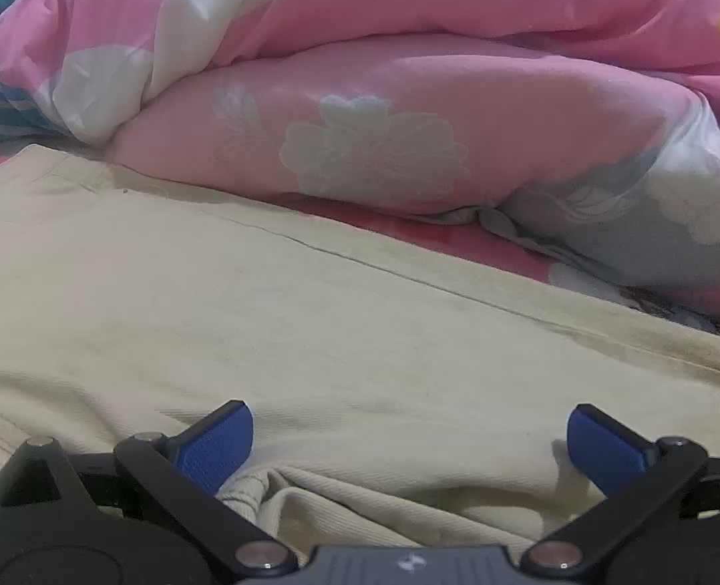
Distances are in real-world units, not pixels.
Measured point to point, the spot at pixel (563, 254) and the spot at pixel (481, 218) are sixty-nine millimetres apart.
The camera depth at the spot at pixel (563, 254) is three hundred forty-eight millimetres.
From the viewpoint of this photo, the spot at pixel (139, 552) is fifty-eight millimetres away.
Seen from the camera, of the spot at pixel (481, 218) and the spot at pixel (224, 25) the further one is the spot at pixel (481, 218).
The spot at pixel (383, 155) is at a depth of three hundred two millimetres.
